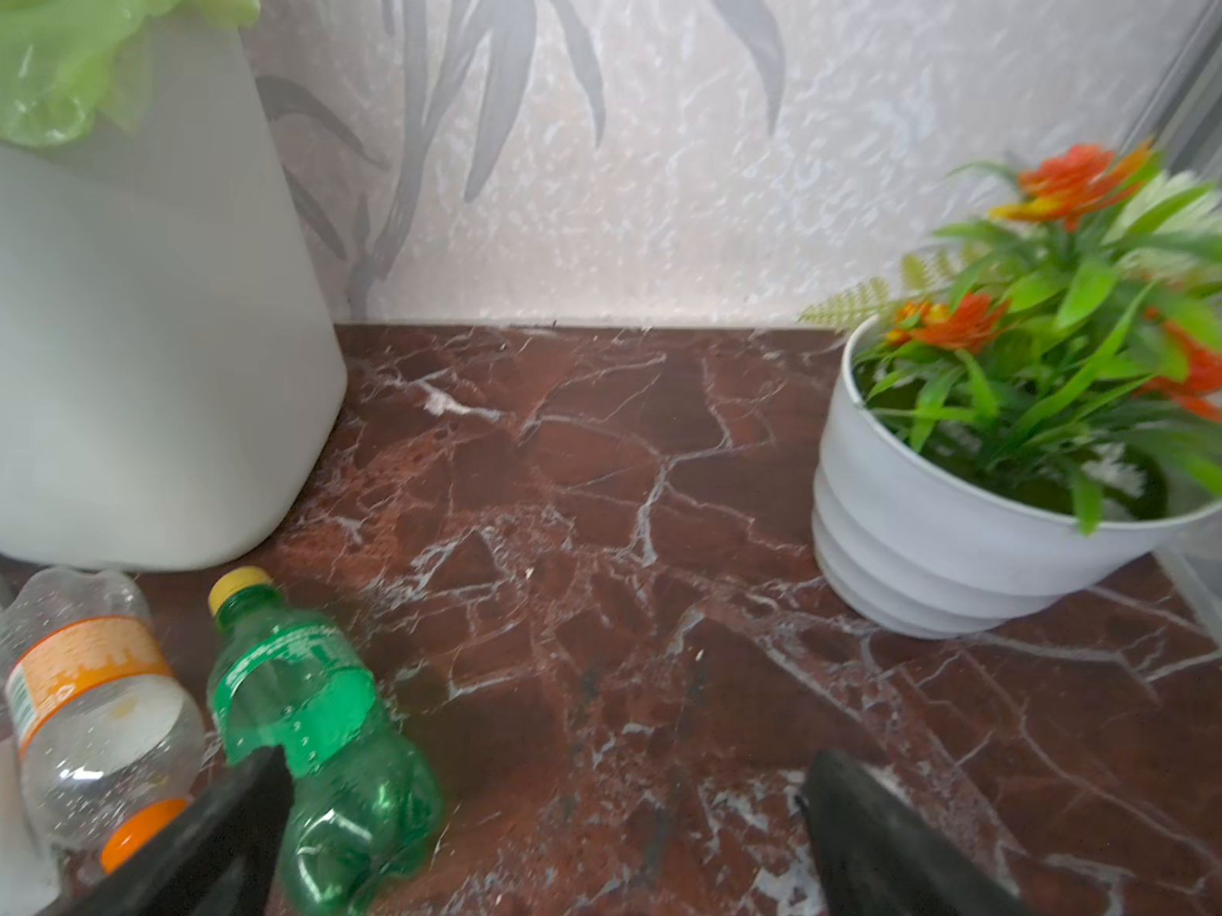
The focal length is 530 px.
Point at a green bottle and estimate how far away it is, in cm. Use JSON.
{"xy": [290, 694], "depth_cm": 21.4}
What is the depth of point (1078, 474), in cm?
17.2
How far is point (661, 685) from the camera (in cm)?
26.3
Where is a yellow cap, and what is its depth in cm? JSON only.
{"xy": [243, 576], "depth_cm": 27.2}
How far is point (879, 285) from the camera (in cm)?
44.5
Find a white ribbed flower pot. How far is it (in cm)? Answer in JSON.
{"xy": [941, 557], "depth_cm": 20.8}
